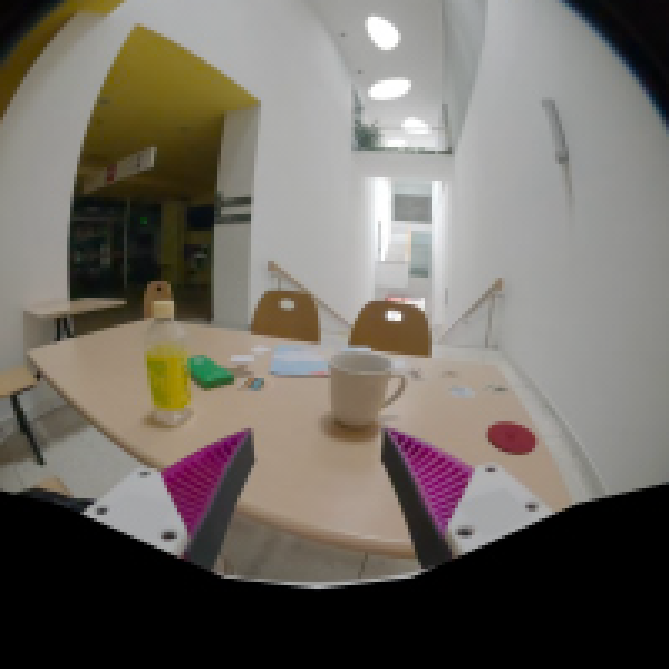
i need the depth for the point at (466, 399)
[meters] 0.51 m
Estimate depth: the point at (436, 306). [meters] 8.08 m
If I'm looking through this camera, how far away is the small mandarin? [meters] not found
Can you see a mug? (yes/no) yes
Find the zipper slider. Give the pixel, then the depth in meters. not visible
